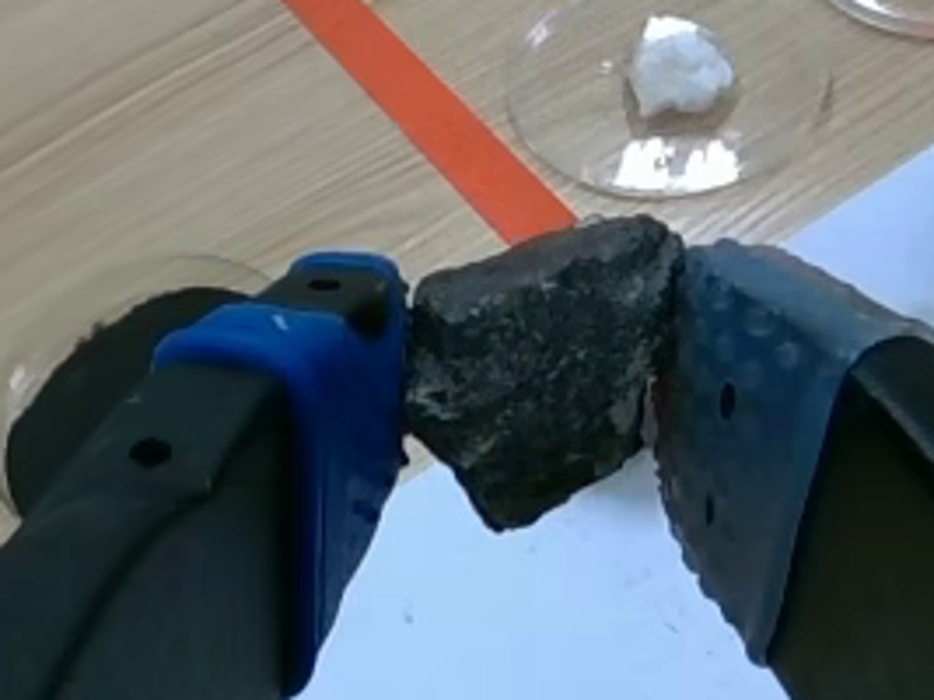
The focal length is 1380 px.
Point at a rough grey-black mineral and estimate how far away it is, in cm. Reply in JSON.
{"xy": [533, 344], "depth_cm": 13.0}
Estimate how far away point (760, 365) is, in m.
0.117
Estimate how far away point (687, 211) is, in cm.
36.8
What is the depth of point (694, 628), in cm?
29.8
